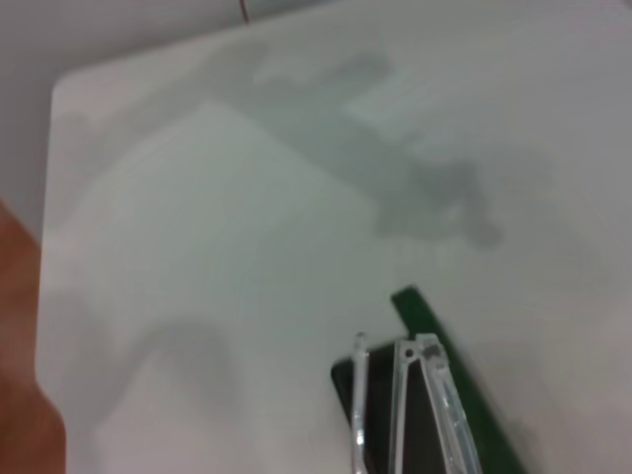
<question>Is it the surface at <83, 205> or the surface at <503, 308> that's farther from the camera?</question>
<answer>surface at <83, 205></answer>
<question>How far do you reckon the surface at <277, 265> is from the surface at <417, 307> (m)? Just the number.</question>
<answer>0.109</answer>
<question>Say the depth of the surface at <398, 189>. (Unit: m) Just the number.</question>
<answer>0.465</answer>
